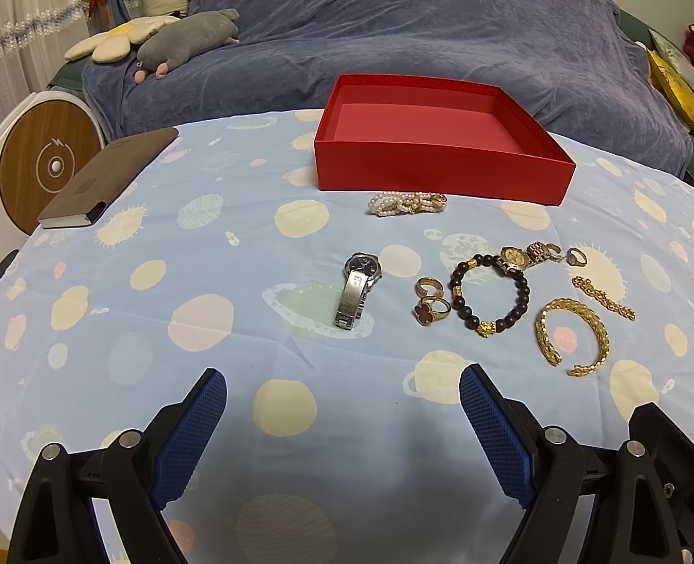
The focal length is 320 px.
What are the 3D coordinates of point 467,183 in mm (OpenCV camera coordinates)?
(104, -85, 256)

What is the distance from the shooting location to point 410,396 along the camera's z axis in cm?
15.9

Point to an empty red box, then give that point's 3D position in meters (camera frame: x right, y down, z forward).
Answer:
(442, 146), at (0.076, -0.108, 0.231)

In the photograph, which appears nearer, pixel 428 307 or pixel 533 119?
pixel 428 307

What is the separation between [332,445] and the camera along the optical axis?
0.473 ft

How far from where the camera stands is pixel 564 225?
0.245m

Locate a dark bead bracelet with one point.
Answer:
(491, 295)

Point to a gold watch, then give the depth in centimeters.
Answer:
(525, 255), 20.9 centimeters

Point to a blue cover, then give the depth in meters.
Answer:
(396,32), 0.855 meters

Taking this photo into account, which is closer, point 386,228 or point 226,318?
point 226,318

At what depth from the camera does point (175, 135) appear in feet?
1.293

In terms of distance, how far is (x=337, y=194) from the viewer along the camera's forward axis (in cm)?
27.4

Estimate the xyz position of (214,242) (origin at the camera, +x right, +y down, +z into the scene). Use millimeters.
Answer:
(-107, -32, 242)

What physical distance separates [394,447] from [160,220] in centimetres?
27.9

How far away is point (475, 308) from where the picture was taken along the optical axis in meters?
0.193

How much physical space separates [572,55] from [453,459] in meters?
1.399

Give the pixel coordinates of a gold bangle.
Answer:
(572, 337)

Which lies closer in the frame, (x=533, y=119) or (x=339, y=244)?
(x=339, y=244)

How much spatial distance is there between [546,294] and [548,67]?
100.4cm

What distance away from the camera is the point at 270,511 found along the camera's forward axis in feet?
0.398

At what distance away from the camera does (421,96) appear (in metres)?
0.403

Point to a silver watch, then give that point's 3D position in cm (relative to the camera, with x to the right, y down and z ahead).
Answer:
(357, 290), at (0.6, 0.5, 18.2)

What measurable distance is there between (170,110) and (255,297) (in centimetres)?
93.8
